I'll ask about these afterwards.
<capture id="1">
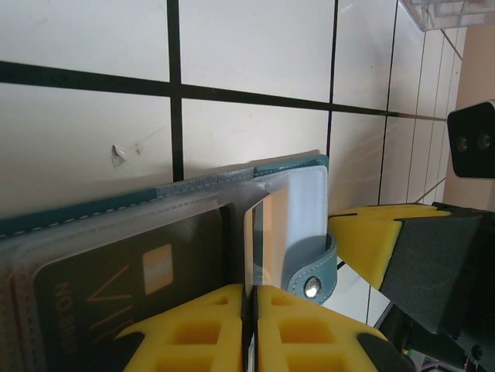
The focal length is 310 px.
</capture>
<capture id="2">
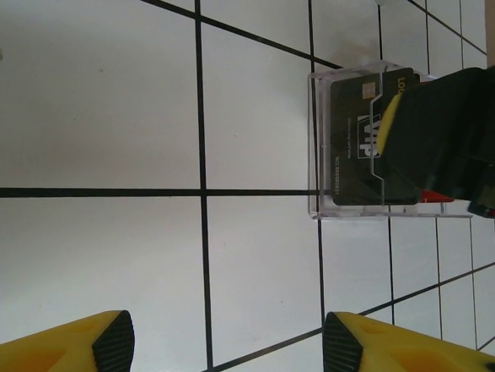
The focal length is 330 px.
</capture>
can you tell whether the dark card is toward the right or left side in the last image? right
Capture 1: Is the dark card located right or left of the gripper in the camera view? left
